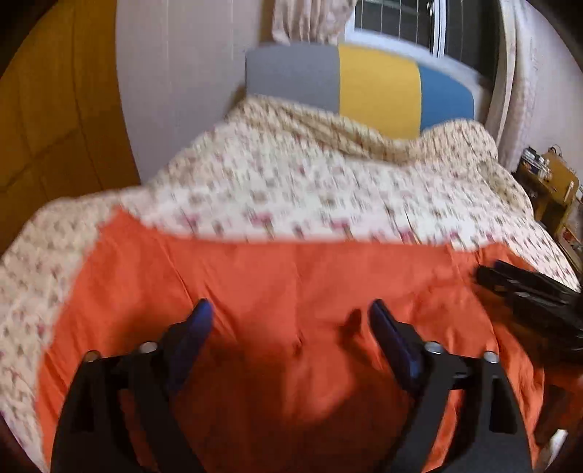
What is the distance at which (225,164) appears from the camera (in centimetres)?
48.9

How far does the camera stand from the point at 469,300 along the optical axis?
0.176 metres

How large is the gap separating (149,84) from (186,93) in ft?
0.872

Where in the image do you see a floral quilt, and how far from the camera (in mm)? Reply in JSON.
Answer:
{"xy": [328, 189], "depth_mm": 361}

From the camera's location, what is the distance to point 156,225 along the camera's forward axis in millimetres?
280

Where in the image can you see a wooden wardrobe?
(54, 108)

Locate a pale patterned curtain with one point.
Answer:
(310, 18)

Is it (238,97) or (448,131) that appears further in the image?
(238,97)

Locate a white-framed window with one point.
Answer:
(400, 26)

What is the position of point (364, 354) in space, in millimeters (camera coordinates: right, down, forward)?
(56, 84, 147)

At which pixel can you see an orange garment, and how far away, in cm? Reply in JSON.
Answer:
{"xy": [284, 291], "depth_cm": 19.0}

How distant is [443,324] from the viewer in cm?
15.8

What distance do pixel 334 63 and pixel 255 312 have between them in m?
0.934

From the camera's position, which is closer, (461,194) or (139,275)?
(139,275)

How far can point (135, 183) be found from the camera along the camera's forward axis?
48.29 inches

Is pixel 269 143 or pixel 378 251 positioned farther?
pixel 269 143

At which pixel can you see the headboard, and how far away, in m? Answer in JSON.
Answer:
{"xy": [364, 84], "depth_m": 0.691}

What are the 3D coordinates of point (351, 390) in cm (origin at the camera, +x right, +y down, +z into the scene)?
(4.2, 10.0, 12.4)

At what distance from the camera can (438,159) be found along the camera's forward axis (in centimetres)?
80.1

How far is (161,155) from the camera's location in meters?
1.179

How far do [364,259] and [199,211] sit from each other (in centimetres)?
23.4

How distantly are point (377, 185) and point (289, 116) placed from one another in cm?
49.1

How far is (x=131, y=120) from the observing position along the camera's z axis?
97.3 centimetres
